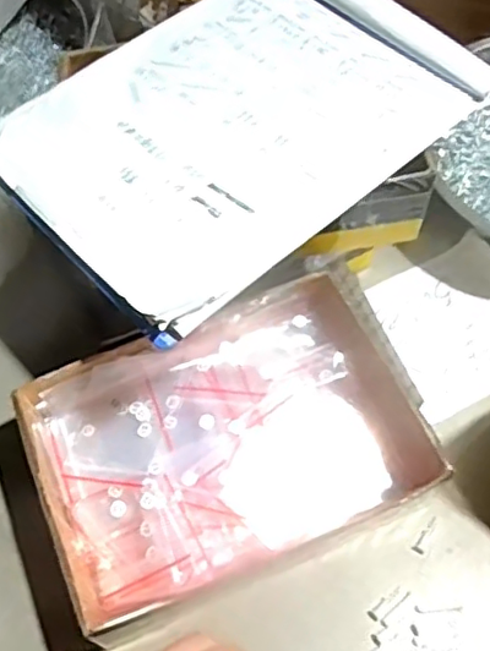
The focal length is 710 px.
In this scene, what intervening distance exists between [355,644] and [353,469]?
0.373 feet

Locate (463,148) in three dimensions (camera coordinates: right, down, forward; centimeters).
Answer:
(19.4, -15.8, 64.5)

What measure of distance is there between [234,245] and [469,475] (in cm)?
25.0

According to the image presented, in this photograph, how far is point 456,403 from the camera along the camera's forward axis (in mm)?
557

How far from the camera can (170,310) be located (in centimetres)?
41.0

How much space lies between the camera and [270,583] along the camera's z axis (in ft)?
1.619

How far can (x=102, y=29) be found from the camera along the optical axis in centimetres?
63.1

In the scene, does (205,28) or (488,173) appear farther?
(488,173)

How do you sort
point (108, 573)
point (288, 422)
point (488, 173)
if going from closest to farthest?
point (108, 573) < point (288, 422) < point (488, 173)

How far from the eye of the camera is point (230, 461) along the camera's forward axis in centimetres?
48.6

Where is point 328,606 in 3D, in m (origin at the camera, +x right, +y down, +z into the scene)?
(0.056, 0.191, 0.486)

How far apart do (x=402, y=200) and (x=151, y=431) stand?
0.236 metres

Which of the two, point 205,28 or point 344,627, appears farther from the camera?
point 205,28

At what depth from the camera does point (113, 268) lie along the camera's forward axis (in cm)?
42.9

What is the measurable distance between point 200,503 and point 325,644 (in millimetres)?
124

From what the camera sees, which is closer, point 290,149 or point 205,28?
point 290,149

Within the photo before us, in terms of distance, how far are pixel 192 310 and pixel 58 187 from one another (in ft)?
0.440

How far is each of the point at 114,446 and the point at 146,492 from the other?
50 millimetres

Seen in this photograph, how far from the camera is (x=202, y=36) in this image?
532mm

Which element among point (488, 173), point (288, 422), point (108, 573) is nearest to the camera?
point (108, 573)

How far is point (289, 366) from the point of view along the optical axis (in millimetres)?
536

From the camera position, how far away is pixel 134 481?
480mm

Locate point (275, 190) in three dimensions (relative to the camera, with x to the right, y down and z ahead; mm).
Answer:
(19, -87, 456)
